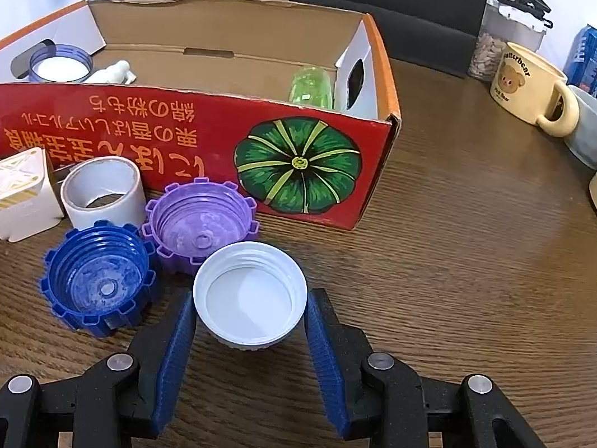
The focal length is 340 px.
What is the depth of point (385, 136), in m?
0.134
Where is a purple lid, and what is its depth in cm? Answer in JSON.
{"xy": [200, 225], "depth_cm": 16.2}
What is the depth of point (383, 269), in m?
0.165
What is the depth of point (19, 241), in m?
0.165
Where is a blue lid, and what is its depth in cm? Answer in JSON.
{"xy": [99, 281], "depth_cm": 14.6}
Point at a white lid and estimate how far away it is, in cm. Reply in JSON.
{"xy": [250, 303], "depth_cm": 11.5}
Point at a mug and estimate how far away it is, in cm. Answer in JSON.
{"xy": [530, 91], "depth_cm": 28.7}
